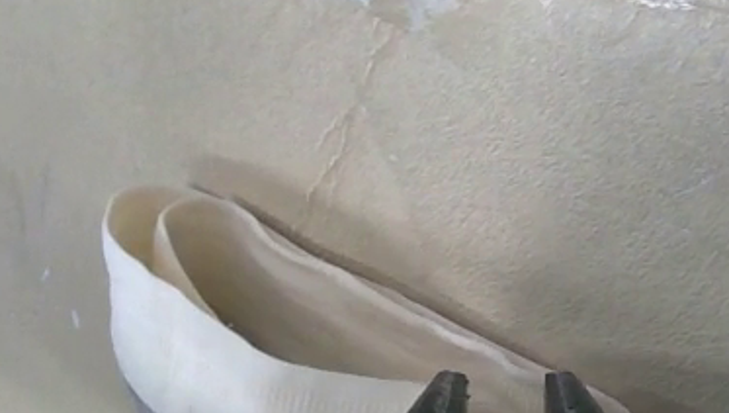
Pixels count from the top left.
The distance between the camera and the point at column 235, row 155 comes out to 219 mm.
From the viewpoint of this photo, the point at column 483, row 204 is 162 mm away.
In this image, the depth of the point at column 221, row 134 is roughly 222 mm.
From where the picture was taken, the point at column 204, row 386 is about 194 mm away.
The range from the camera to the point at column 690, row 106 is 127 mm.
